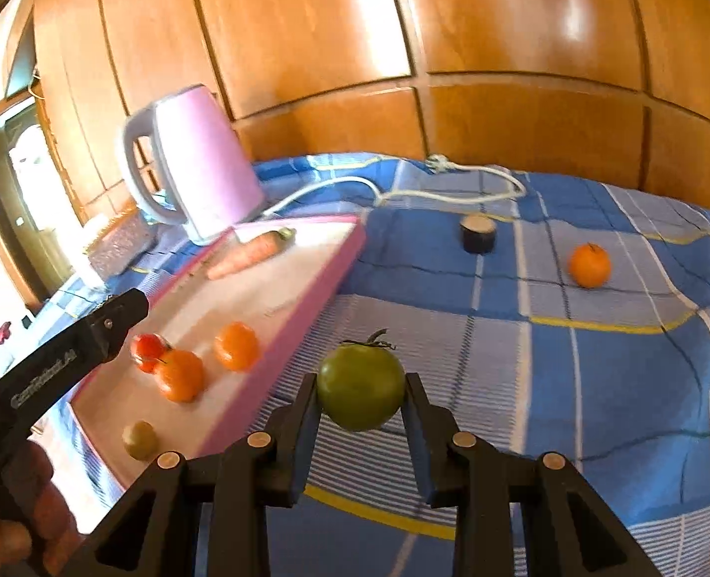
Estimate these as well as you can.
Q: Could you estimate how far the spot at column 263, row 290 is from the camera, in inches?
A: 11 in
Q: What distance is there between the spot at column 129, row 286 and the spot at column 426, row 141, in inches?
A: 22 in
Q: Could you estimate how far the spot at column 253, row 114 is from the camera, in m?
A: 0.52 m
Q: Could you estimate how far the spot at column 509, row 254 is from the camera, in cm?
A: 27 cm
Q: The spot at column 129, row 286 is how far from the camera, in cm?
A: 43 cm
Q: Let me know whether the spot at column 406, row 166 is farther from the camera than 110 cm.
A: No
